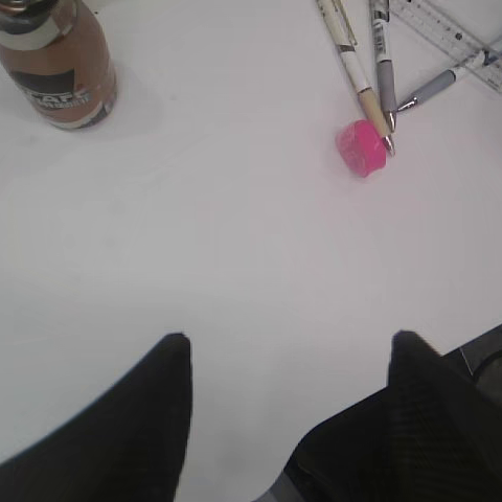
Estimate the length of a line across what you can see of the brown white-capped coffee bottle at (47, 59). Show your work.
Physical span: about 5.5 cm
Endpoints: (5, 71), (106, 45)
Span in pixels = sqrt((106 - 5)^2 + (71 - 45)^2) = 104 px
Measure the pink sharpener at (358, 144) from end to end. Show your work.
Physical span: about 3.7 cm
Endpoints: (348, 126), (374, 170)
Span in pixels = sqrt((374 - 348)^2 + (170 - 126)^2) = 51 px
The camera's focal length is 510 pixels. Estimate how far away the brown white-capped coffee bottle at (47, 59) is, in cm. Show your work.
Depth = focal length * physical span / span in pixels = 510 * 5.5 / 104 = 27.0 cm
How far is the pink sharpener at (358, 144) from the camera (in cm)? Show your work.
Depth = focal length * physical span / span in pixels = 510 * 3.7 / 51 = 37.0 cm
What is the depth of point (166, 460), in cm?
9.9
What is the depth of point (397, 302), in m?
0.39
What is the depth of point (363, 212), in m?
0.39
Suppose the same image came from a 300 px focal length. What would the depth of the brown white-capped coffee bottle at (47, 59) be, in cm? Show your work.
Depth = focal length * physical span / span in pixels = 300 * 5.5 / 104 = 15.9 cm
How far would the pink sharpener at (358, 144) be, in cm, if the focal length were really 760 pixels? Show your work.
Depth = focal length * physical span / span in pixels = 760 * 3.7 / 51 = 55.1 cm
